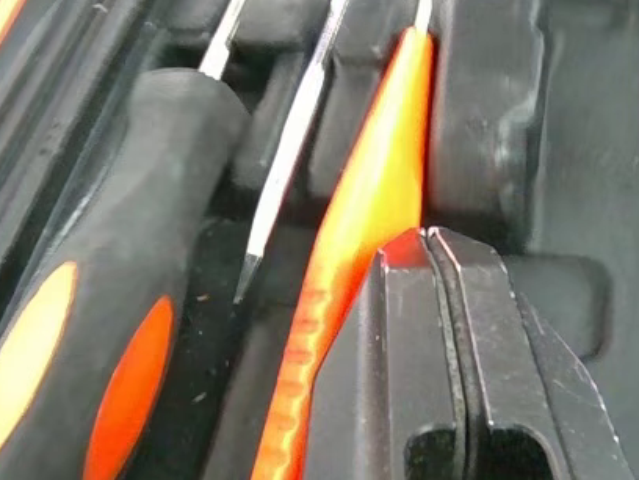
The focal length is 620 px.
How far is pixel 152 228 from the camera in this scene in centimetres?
10.7

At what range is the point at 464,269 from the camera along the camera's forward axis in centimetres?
10.6

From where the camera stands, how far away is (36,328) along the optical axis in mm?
98

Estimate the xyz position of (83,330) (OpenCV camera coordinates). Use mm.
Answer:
(-35, 14, 97)

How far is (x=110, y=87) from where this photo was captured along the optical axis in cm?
12.8

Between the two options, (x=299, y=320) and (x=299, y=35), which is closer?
(x=299, y=320)

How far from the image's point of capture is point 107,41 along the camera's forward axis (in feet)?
0.426

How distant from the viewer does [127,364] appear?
98 mm

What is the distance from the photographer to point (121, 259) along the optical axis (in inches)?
4.08

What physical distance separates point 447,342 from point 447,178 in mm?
38

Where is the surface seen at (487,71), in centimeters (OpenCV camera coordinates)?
(3.1, -3.2, 11.3)

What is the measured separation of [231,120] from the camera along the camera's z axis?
0.396ft

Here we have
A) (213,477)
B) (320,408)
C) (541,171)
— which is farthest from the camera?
(541,171)

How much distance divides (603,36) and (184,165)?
93mm

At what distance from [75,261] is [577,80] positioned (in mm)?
103

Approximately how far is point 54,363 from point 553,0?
0.125 metres

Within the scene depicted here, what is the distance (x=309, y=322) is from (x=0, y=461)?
47mm

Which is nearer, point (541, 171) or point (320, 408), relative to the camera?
point (320, 408)

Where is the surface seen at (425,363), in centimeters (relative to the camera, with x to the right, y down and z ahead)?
(1.2, 1.4, 7.0)

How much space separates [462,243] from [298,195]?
0.107 feet

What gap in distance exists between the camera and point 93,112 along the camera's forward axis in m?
0.125

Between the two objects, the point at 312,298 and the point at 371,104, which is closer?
the point at 312,298

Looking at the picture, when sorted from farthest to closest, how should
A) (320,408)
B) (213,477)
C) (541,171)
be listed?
(541,171)
(213,477)
(320,408)
